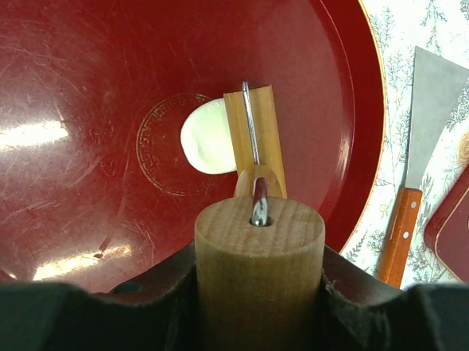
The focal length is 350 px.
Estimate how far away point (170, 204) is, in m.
0.239
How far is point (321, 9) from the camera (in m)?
0.248
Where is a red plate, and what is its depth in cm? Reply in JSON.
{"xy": [67, 75], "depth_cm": 19.4}
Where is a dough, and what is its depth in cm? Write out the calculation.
Pixel: (206, 133)
Opposite edges: (200, 107), (212, 174)
Apparent size = √((212 − 200)² + (174 − 107)²) = 68 px
Actual size ≈ 4.6 cm
Distance = focal length × actual size ÷ apparent size = 350 × 4.6 ÷ 68 = 23.7 cm
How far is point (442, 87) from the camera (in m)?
0.328
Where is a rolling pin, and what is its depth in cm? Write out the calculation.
Pixel: (260, 231)
Opposite edges: (195, 244), (323, 244)
Apparent size = 323 − 195 = 128 px
Actual size ≈ 3.1 cm
Distance = focal length × actual size ÷ apparent size = 350 × 3.1 ÷ 128 = 8.5 cm
